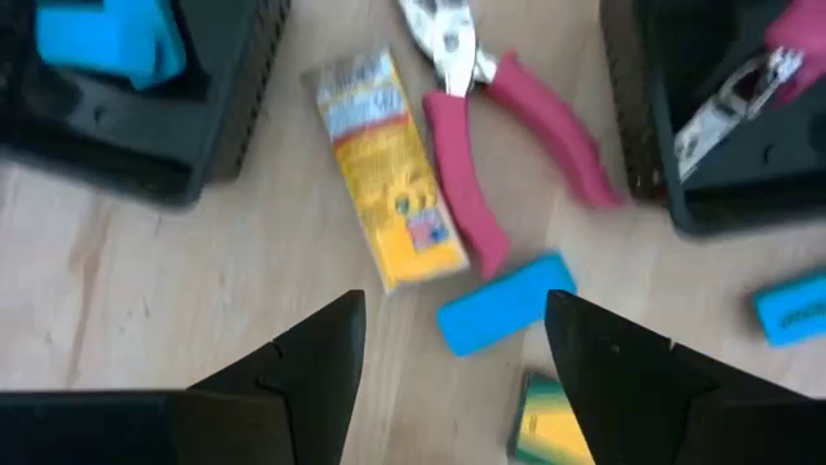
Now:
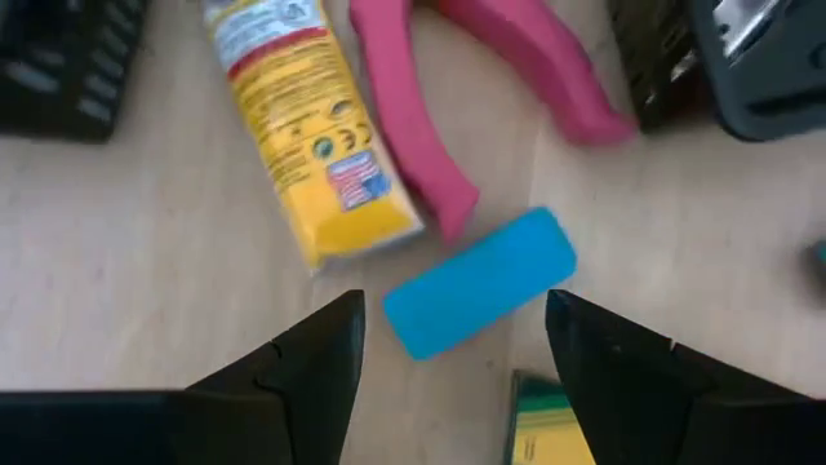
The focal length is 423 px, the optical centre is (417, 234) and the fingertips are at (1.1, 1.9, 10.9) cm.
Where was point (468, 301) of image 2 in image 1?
[498, 318]
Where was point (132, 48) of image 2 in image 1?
[257, 117]
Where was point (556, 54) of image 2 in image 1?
[571, 145]
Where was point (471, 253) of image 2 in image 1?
[503, 284]
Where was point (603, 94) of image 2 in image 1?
[605, 176]
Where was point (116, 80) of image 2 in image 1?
[243, 145]
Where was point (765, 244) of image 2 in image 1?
[716, 293]
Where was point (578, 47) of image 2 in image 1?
[589, 138]
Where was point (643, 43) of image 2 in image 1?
[636, 147]
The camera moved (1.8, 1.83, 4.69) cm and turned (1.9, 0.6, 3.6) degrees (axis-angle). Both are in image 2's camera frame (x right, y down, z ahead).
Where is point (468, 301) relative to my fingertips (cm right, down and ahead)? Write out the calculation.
In image 1: (498, 318)
Lens distortion: small
Corrected for the turn = (498, 318) rotated by (-1.9, -0.6, -3.6) degrees = (500, 327)
Parallax in x = 500 - 468 = 32 px
Pixels from centre = 500 - 417 = 83 px
Depth = (focal length · move right - pixels from centre · move ahead) / parallax = (423 · 1.8 - 83 · 4.69) / 32 = (761.4 - 389.27) / 32 = 372.13 / 32 = 11.6 cm
Right of the camera = (x - centre x) · depth / focal length = (468 - 417) · 11.6 / 423 = 1.4 cm
Down from the camera = (y - centre y) · depth / focal length = (301 - 234) · 11.6 / 423 = 1.8 cm
Offset = (right, down, depth) - fingertips = (1.4, 1.8, 11.6) - (1.1, 1.9, 10.9) = (0.3, -0.1, 0.7) cm
If I closed now, would that point be between the fingertips? maybe
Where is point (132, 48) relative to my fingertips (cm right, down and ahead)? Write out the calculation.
In image 1: (257, 117)
Lens distortion: small
Corrected for the turn = (257, 117) rotated by (-1.9, -0.6, -3.6) degrees = (247, 142)
Parallax in x = 247 - 132 = 115 px
Pixels from centre = 247 - 417 = -170 px
Depth = (focal length · move right - pixels from centre · move ahead) / parallax = (423 · 1.8 - (-170) · 4.69) / 115 = (761.4 - (-797.3)) / 115 = 1558.7 / 115 = 13.6 cm
Right of the camera ≈ -9.3 cm
Down from the camera ≈ -6.1 cm
Offset = (right, down, depth) - fingertips = (-9.3, -6.1, 13.6) - (1.1, 1.9, 10.9) = (-10.4, -8.0, 2.7) cm
If I closed now, would that point be between the fingertips? no
